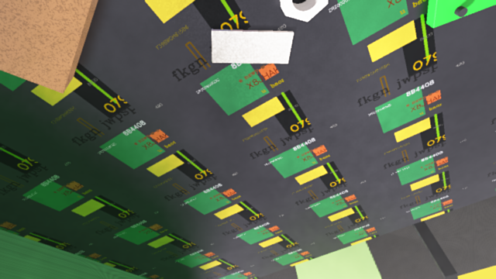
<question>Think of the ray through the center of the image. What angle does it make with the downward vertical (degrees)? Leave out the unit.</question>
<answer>44</answer>
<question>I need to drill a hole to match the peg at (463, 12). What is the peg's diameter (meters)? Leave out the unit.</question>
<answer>0.009</answer>
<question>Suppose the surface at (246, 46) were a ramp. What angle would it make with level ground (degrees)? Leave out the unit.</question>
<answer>0</answer>
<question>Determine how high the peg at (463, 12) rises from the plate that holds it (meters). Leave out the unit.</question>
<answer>0.006</answer>
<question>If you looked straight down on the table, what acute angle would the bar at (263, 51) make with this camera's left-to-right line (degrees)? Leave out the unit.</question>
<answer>4</answer>
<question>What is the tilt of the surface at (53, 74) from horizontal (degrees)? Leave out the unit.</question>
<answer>0</answer>
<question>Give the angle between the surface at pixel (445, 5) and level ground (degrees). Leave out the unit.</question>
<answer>0</answer>
